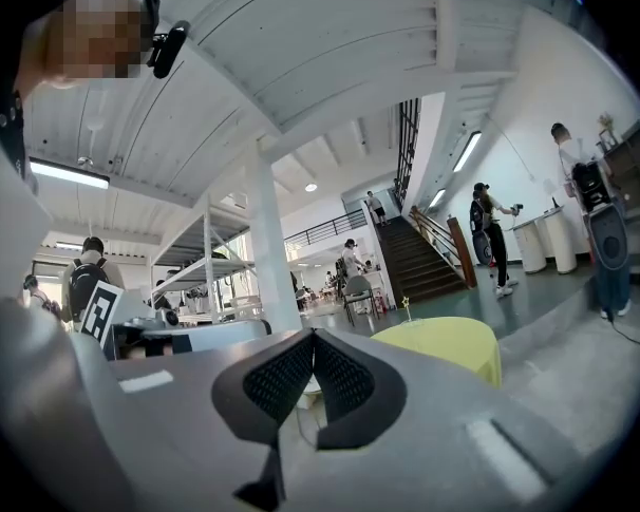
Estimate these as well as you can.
measured depth of the surface at 323,247 ... 712 centimetres
measured depth of the surface at 447,297 ... 224 centimetres
range the surface at 462,243 to the surface at 447,297 ... 94 centimetres
the surface at 233,143 z distance from camera ... 148 centimetres
the surface at 342,263 z-depth ... 343 centimetres
